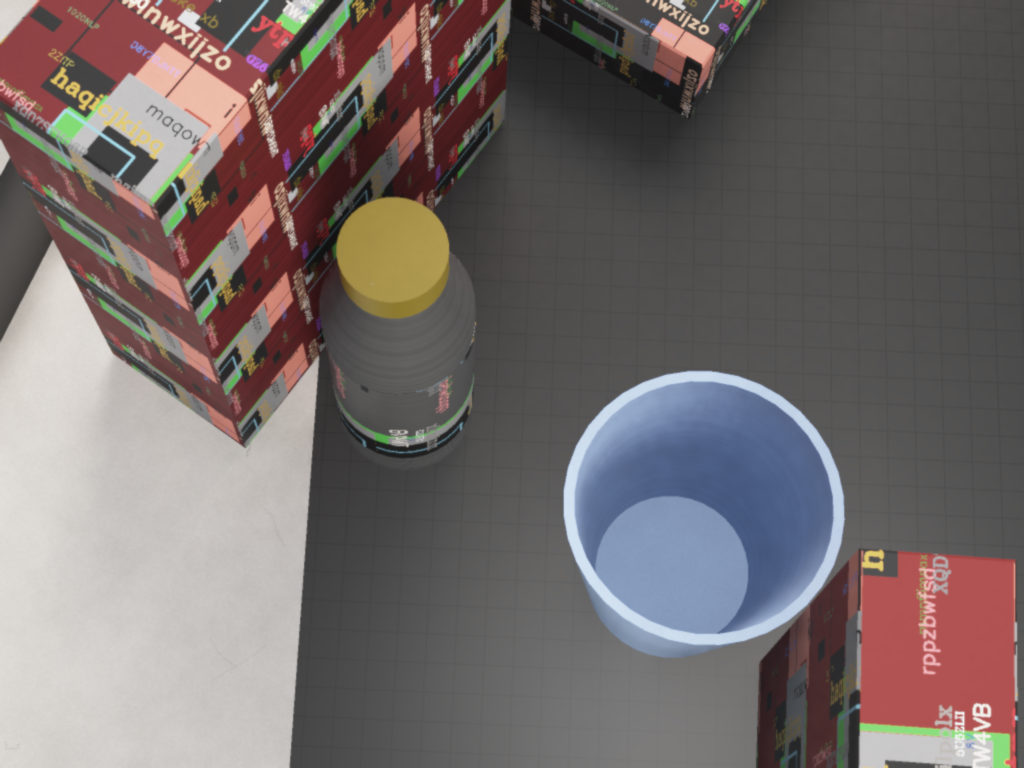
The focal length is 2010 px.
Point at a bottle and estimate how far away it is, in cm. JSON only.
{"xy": [399, 335], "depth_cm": 55.3}
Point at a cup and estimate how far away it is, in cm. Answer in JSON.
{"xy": [701, 513], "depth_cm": 66.0}
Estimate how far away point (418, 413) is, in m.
0.605
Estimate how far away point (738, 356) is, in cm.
68.0
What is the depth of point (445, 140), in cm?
65.1
